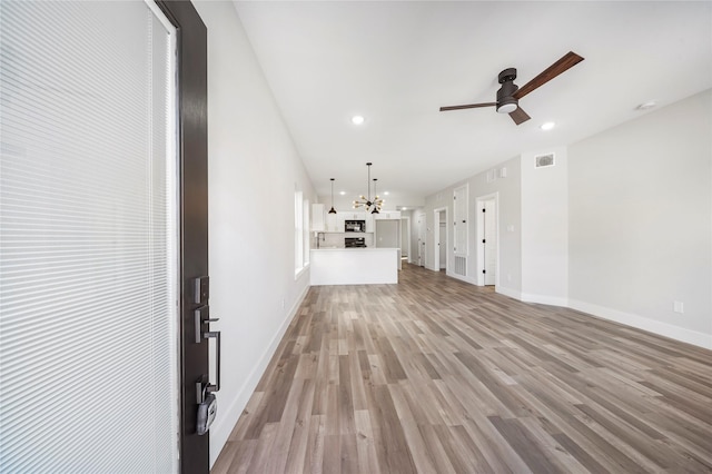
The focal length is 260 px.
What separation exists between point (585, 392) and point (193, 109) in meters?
3.03

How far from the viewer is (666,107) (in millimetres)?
3002

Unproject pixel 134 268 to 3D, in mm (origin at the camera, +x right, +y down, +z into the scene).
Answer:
(-635, 91, 733)

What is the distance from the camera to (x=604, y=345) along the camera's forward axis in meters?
2.79

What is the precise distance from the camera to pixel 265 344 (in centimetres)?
228

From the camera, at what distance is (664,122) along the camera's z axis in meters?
3.03

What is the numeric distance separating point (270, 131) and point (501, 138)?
3.36 m

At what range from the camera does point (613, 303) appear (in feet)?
11.9

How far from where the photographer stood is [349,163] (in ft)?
16.7

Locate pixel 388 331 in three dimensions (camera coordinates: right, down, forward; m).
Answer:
(0.41, 1.18, 3.21)

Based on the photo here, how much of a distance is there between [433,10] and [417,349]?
2.84 m

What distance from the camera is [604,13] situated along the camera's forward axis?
5.66 ft

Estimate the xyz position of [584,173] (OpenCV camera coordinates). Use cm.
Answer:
(356, -100, 399)

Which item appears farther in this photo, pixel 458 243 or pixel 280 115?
pixel 458 243

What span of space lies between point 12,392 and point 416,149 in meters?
4.54

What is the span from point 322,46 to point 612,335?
4.42m

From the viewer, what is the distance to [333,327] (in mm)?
3344

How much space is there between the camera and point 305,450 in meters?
1.43

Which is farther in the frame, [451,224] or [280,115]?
[451,224]

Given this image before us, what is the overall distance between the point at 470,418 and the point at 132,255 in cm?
201

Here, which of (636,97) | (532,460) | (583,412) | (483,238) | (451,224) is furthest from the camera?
(451,224)

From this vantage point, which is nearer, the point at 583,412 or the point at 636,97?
the point at 583,412

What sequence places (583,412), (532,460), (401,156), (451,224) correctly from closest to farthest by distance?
(532,460)
(583,412)
(401,156)
(451,224)
